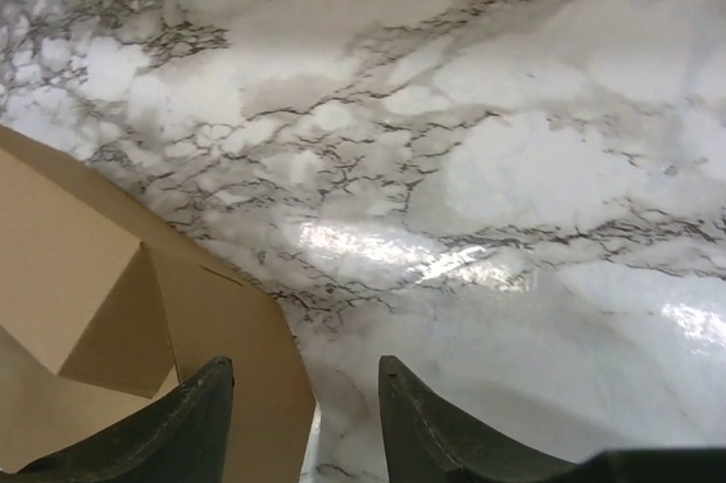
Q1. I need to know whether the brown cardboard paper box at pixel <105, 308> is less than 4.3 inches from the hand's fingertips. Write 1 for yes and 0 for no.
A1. 1

